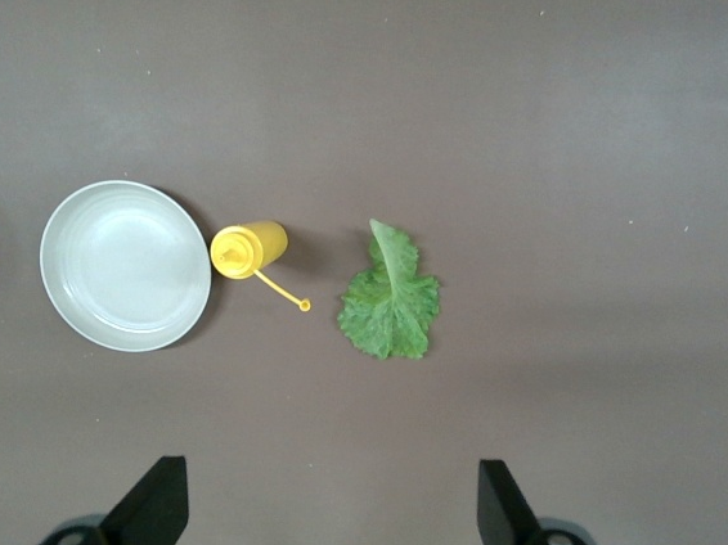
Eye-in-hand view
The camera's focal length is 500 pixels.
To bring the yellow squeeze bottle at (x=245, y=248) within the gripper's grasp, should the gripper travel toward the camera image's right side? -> No
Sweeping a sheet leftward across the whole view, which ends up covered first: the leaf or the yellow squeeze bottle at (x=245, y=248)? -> The leaf
